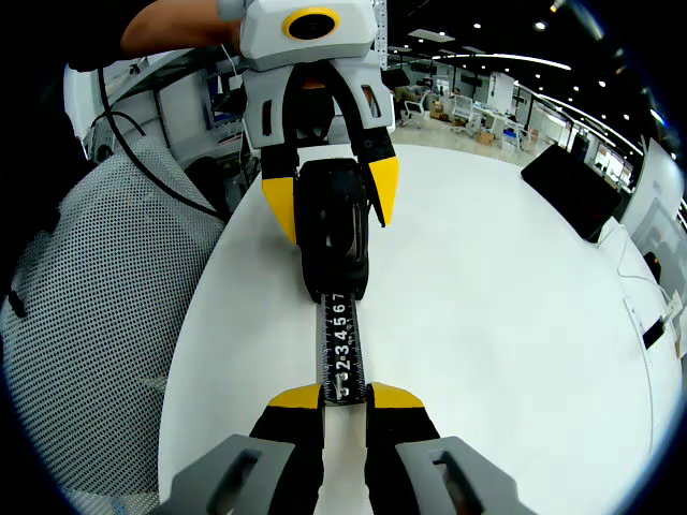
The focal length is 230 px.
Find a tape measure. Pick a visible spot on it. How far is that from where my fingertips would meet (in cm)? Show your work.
Where the fingertips would meet: at (352, 375), depth ≈ 12.5 cm
Tape measure: at (341, 356), depth ≈ 12.7 cm
Ahead = object depth - fingertip depth = 12.7 - 12.5 = 0.2 cm
Right of the fingertips ≈ -0.7 cm
Down from the fingertips ≈ -1.2 cm
Distance = sqrt(ahead^2 + right^2 + down^2) = sqrt(0.2^2 + (-0.7)^2 + (-1.2)^2) = 1.4 cm
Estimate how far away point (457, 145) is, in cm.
254.0
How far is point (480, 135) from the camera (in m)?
2.739
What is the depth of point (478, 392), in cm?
11.8
